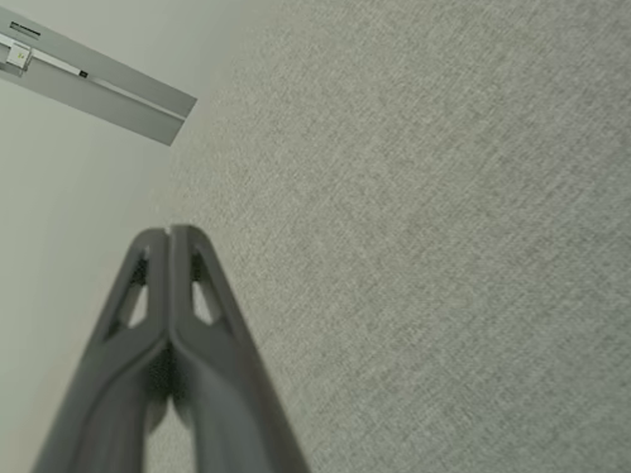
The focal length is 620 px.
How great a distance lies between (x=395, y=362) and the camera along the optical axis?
0.715 feet

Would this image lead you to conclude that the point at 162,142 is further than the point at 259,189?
Yes

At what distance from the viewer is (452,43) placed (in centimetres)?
24.3

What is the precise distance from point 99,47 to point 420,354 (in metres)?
0.615

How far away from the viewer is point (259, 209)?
31.0 centimetres

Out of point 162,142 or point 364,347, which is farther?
point 162,142

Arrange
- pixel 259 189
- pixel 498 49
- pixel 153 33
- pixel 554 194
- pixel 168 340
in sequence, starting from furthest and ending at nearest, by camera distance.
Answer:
pixel 153 33
pixel 259 189
pixel 498 49
pixel 554 194
pixel 168 340

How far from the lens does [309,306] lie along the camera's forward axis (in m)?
0.256

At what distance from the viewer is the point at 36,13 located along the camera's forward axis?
64.7cm

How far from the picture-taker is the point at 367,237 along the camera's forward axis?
24.4cm

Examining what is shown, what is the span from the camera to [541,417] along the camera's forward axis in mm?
181

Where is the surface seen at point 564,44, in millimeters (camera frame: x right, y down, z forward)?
(73, -58, 207)

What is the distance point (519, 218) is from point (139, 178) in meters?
0.683

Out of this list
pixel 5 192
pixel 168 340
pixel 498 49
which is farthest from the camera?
pixel 5 192

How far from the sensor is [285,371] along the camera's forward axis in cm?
25.6

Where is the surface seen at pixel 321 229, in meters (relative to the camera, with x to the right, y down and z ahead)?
(0.002, -0.003, 0.265)

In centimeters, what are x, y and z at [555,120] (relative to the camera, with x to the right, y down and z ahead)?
(6.7, -3.4, 20.2)

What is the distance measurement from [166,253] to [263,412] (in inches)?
1.32

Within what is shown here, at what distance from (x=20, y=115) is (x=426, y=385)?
0.666 m

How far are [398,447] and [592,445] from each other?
0.056 meters

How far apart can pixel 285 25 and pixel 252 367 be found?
31.9cm

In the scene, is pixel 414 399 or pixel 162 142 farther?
pixel 162 142

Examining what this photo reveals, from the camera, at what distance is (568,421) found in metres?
0.176
